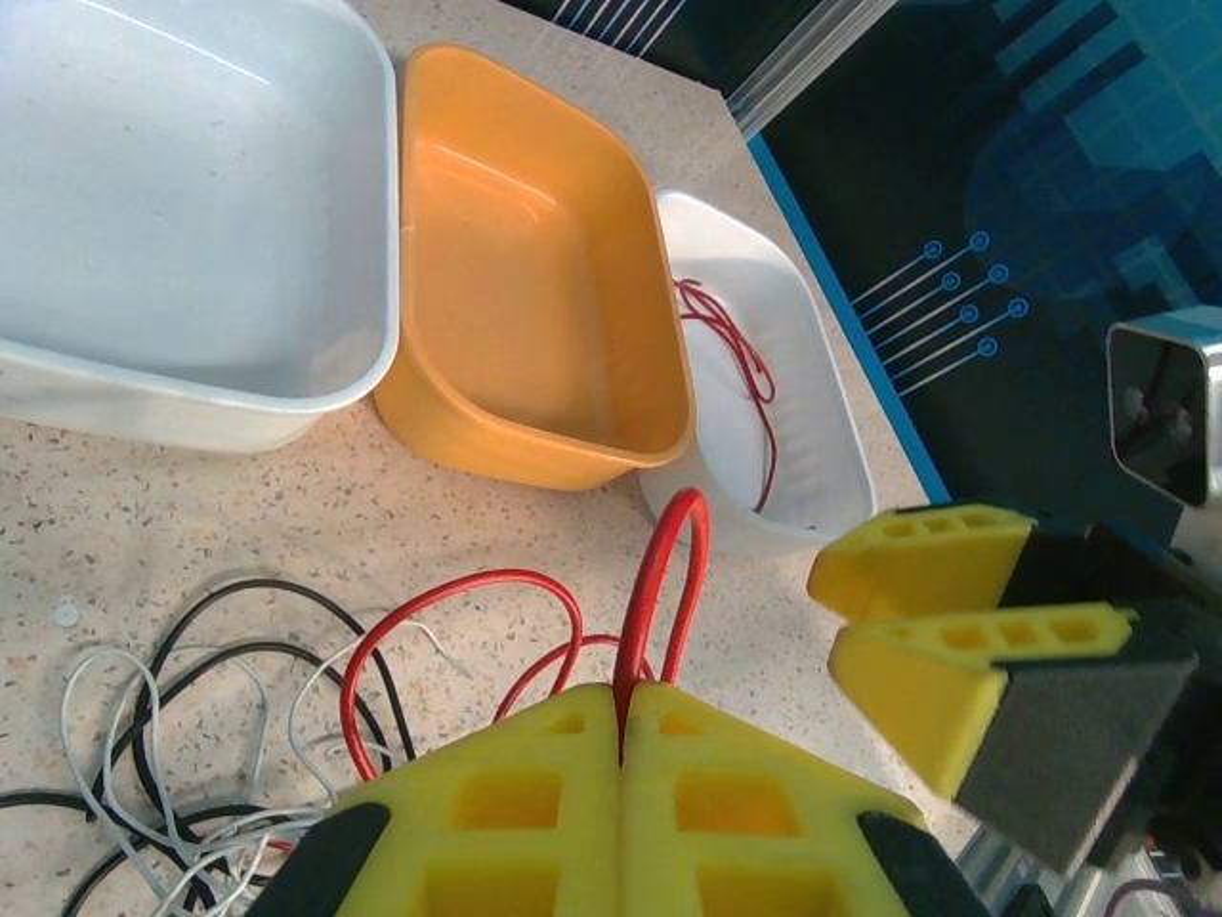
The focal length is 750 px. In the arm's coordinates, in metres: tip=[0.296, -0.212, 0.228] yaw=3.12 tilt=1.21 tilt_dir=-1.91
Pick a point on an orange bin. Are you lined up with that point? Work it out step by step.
Orange bin: at (541, 363)
Where the gripper would land if it went straight down: (190, 874)
Offset right in the picture ≈ 0.101 m
Offset up in the picture ≈ 0.266 m
Picture right, in the arm's axes = (cos(yaw), sin(yaw)) = (cos(3.12), sin(3.12)) = (-1.000, 0.022)
Picture up, in the arm's axes = (-sin(yaw), cos(yaw)) = (-0.022, -1.000)
Move = offset right × picture right + offset up × picture up = 0.101 × (-1.000, 0.022) + 0.266 × (-0.022, -1.000) = (-0.107, -0.264) m
New position = tip + move = (0.296, -0.212) + (-0.107, -0.264) = (0.189, -0.476) m
Length of the move = √((-0.107)² + (-0.264)²) = 0.285 m
Lined up (within 0.02 m)? 0.285 ≥ 0.02, so no
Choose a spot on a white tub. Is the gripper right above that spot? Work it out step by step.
White tub: at (821, 497)
Where the gripper would land if it went straight down: (190, 874)
Offset right in the picture ≈ 0.310 m
Offset up in the picture ≈ 0.246 m
Picture right, in the arm's axes = (cos(yaw), sin(yaw)) = (cos(3.12), sin(3.12)) = (-1.000, 0.022)
Picture up, in the arm's axes = (-sin(yaw), cos(yaw)) = (-0.022, -1.000)
Move = offset right × picture right + offset up × picture up = 0.310 × (-1.000, 0.022) + 0.246 × (-0.022, -1.000) = (-0.315, -0.239) m
New position = tip + move = (0.296, -0.212) + (-0.315, -0.239) = (-0.019, -0.451) m
Length of the move = √((-0.315)² + (-0.239)²) = 0.395 m
Lined up (within 0.02 m)? 0.395 ≥ 0.02, so no
